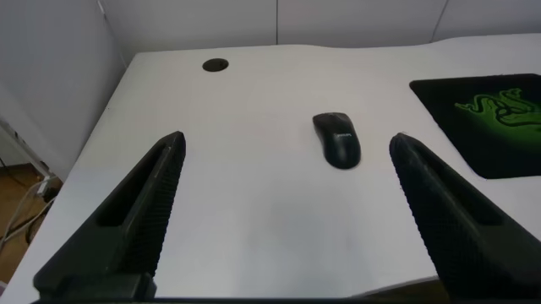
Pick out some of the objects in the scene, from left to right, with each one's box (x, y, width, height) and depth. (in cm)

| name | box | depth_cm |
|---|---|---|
| black computer mouse | [313, 112, 48, 57] | 40.5 |
| black green mouse pad | [410, 74, 131, 105] | 46.2 |

